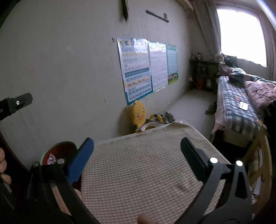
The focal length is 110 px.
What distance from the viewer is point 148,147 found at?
1.359 ft

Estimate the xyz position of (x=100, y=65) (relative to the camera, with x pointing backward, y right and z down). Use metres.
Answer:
(-0.647, -0.254, -0.294)

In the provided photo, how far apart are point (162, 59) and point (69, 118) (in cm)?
116.4

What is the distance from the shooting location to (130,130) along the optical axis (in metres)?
1.029

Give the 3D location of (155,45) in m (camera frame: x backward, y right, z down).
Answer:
(-1.031, 0.204, -0.719)

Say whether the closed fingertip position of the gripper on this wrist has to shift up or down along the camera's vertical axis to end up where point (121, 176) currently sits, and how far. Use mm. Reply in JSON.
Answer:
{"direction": "down", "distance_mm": 193}

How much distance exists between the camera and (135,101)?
36.20 inches

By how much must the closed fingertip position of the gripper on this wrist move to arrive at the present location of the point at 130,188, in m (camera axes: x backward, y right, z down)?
(-0.131, -0.023, 0.212)

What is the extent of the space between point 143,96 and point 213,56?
2171 mm

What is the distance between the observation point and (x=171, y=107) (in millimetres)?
1593

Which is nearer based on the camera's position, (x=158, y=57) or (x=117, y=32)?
(x=117, y=32)

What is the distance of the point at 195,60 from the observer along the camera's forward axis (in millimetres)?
2070

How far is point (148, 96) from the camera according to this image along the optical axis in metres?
1.130

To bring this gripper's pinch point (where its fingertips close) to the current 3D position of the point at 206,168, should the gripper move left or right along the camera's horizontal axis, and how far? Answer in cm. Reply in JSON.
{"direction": "right", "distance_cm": 5.0}

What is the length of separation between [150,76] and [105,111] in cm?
60.9

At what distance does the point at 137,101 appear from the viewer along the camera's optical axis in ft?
3.055

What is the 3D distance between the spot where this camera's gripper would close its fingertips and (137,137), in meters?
0.364

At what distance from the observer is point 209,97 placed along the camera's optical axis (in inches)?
69.76

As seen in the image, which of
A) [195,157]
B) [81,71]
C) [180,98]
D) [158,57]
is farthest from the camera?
[180,98]

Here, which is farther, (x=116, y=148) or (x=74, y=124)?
(x=74, y=124)

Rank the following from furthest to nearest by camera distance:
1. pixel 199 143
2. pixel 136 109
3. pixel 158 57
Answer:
pixel 158 57 → pixel 136 109 → pixel 199 143

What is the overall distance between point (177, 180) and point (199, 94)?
85.18 inches

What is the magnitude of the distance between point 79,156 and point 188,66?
246.4cm

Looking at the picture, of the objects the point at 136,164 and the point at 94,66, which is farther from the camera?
the point at 94,66

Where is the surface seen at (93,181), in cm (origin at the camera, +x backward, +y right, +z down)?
(-28.0, -15.3, 25.4)

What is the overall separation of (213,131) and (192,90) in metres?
1.990

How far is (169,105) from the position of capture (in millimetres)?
1580
